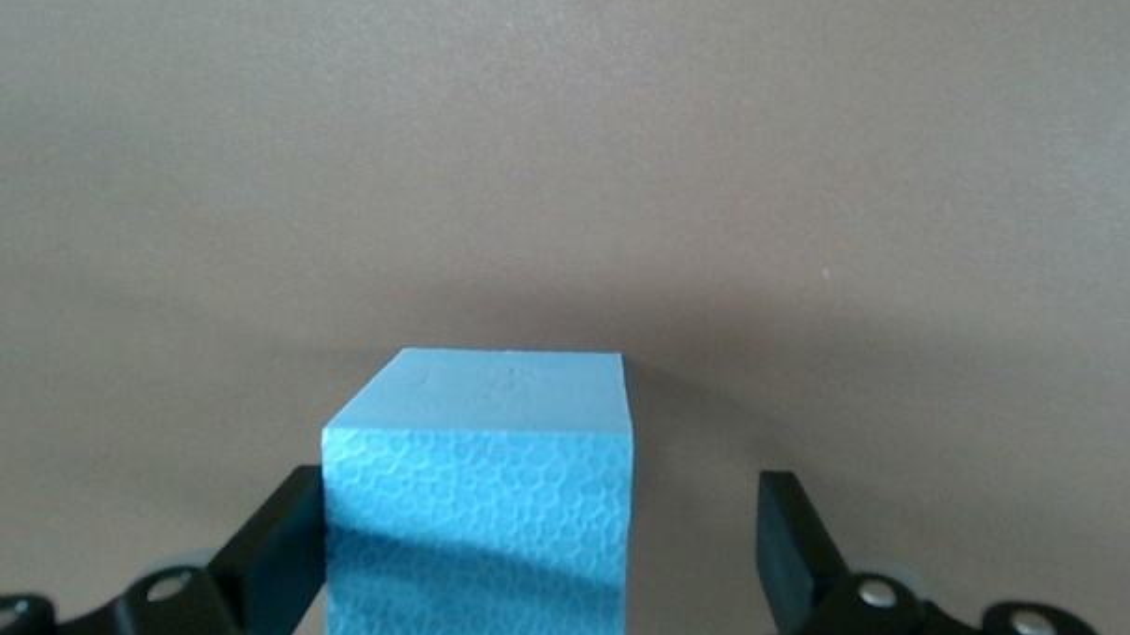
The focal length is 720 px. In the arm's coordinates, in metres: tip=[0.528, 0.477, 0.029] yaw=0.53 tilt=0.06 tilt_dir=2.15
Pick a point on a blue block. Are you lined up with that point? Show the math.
Blue block: pixel (479, 499)
Going straight down, the gripper lands at: (553, 484)
Offset right in the picture ~ -0.012 m
Offset up in the picture ~ 0.008 m (measured parallel to the ground, though from here the point appears below the landing spot)
Picture right, in the arm's axes = (cos(yaw), sin(yaw)) = (cos(0.53), sin(0.53)) = (0.863, 0.506)
Picture up, in the arm's axes = (-sin(yaw), cos(yaw)) = (-0.506, 0.863)
Move = offset right * picture right + offset up * picture up = -0.012 * (0.863, 0.506) + 0.008 * (-0.506, 0.863) = (-0.014, 0.001) m
Target = tip + move = (0.528, 0.477) + (-0.014, 0.001) = (0.514, 0.478) m
Length of the move = sqrt((-0.014)**2 + 0.001**2) = 0.014 m
Lined up (within 0.02 m)? 0.014 < 0.02, so yes
